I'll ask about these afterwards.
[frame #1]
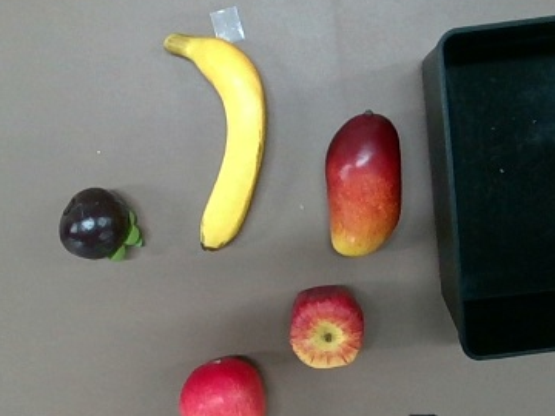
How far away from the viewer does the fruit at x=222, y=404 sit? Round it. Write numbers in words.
fifty-one centimetres
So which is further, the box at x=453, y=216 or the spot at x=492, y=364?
the spot at x=492, y=364
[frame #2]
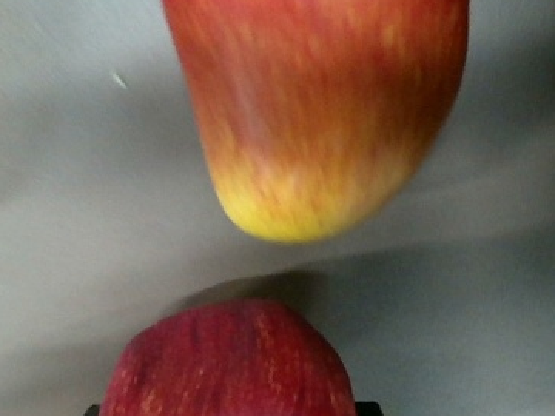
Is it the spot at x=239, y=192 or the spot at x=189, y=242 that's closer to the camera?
the spot at x=239, y=192
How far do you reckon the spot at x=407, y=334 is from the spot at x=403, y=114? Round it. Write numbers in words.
nine centimetres
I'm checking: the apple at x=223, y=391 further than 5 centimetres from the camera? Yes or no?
yes
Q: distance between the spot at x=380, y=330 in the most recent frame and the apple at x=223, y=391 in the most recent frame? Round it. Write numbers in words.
seven centimetres
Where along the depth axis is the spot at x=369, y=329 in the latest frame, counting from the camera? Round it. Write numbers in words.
nineteen centimetres
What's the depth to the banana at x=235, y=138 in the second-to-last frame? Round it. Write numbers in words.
fifty centimetres
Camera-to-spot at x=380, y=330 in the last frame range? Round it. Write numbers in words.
nineteen centimetres
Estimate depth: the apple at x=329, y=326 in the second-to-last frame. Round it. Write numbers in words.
fifty centimetres
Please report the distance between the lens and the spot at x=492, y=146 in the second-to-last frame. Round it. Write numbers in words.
fifty-two centimetres
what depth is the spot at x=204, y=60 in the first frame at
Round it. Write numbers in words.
fifty centimetres
